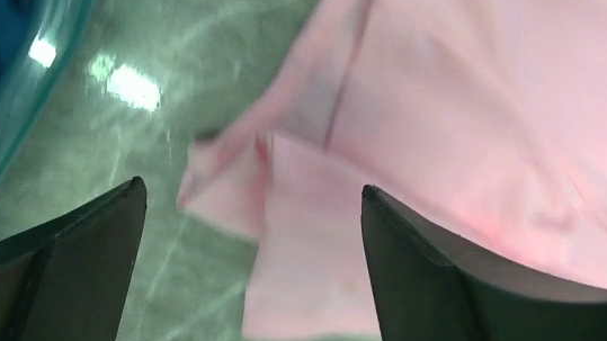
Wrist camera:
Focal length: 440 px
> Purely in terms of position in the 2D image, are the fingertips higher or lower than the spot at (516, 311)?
higher
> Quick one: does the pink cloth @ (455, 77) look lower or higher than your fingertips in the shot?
higher
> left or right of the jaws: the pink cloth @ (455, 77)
right
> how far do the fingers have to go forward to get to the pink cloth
3.8 in
